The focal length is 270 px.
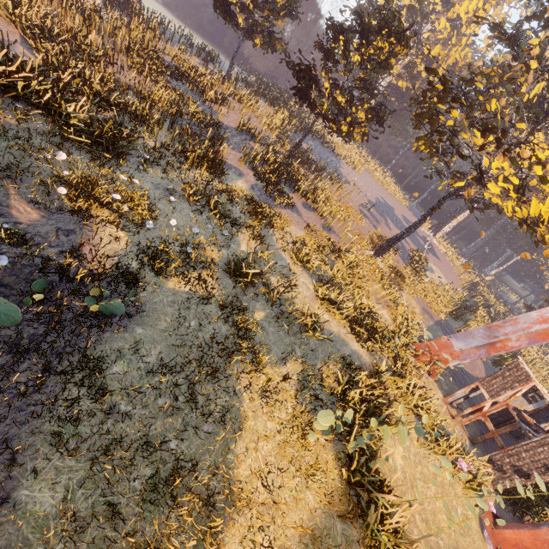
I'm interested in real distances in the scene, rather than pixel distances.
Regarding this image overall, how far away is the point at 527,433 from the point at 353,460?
9.62m

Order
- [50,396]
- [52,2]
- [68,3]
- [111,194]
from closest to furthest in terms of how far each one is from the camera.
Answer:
[50,396] → [111,194] → [68,3] → [52,2]

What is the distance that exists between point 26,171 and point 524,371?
20178 mm

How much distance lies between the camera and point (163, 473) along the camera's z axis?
5.86 m

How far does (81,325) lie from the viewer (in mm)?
6367

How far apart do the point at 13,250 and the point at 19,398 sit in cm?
332

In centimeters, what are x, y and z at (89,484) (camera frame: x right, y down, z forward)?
(-348, 395, 517)

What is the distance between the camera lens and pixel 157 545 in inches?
202

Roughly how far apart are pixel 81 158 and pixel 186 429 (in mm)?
9517

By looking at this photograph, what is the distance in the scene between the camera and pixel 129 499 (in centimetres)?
532

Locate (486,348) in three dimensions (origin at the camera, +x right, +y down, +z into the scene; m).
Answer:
(11.05, 3.86, 14.29)

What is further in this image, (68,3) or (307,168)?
(307,168)

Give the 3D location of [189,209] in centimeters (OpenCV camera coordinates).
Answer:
(-370, -281, 1189)

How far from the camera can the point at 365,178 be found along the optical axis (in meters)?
41.5

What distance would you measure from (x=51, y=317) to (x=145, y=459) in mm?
3835

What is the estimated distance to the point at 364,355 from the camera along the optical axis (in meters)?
12.3

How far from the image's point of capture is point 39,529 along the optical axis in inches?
179

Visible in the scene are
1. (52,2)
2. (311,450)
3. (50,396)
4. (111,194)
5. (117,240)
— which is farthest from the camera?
(52,2)

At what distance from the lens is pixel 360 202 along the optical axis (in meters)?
30.1

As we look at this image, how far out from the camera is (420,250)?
31656mm

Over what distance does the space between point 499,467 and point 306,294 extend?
35.1 feet

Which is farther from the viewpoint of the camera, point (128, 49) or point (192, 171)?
point (128, 49)

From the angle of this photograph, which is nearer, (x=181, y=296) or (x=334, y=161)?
(x=181, y=296)
